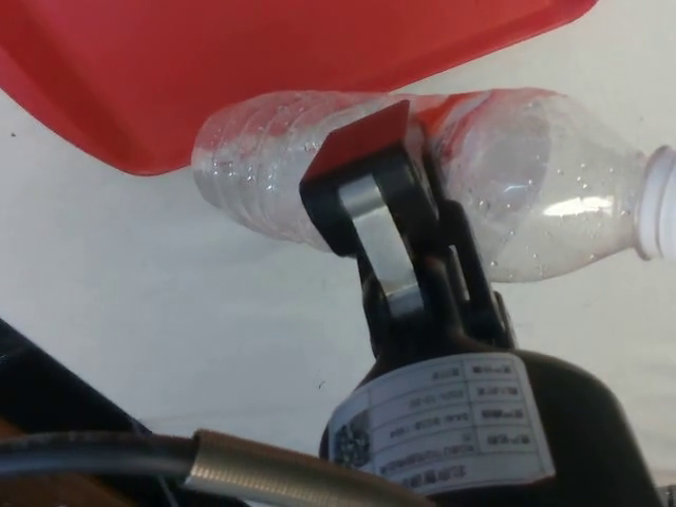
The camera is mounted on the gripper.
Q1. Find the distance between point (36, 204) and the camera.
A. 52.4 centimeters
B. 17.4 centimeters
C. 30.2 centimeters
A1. A

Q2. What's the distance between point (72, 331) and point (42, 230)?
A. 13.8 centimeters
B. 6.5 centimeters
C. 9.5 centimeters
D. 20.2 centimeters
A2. A

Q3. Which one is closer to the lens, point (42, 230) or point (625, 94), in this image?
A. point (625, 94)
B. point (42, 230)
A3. A

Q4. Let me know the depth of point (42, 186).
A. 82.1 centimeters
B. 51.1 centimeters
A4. B

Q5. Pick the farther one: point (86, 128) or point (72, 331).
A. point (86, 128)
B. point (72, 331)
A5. B

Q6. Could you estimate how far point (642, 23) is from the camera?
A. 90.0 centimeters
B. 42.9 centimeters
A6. B

